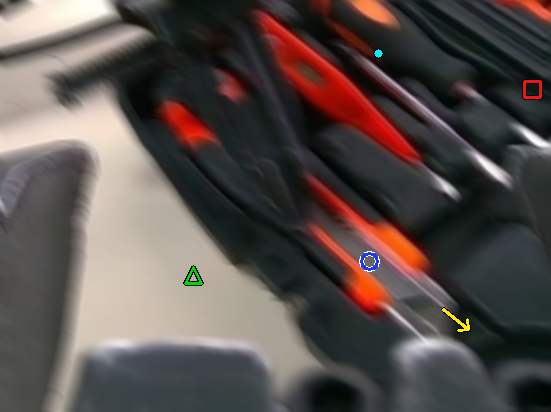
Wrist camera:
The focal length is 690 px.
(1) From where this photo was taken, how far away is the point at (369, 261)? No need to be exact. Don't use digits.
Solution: twenty-four centimetres
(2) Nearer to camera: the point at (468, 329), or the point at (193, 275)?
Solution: the point at (468, 329)
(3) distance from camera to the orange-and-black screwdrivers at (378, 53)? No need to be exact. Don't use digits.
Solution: twenty-nine centimetres
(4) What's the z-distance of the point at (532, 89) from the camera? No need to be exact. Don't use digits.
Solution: twenty-seven centimetres
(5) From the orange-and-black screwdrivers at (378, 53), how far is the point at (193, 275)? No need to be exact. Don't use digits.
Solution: twelve centimetres
